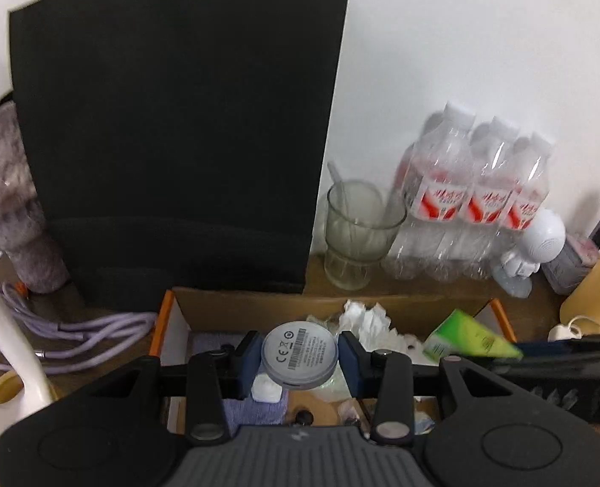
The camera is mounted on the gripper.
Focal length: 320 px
Query: Which has the lower depth value, the white astronaut figurine seen at x=532, y=248 or the barcode label seen at x=299, y=354?
Result: the barcode label
Query: How far away does the tall black paper bag seen at x=176, y=125 sit from the point where this was shot in mm?
Result: 191 mm
Query: In this picture, how far from the camera is pixel x=231, y=121 in mm?
Result: 190 mm
Query: Pixel x=442, y=11 is how far from the camera in mm?
Result: 216 mm
Query: Give me the range from the camera to pixel x=508, y=233. Use mm.
Result: 349 mm
Query: I want to know how far pixel x=162, y=336 is from the camera. Use mm.
Result: 230 mm
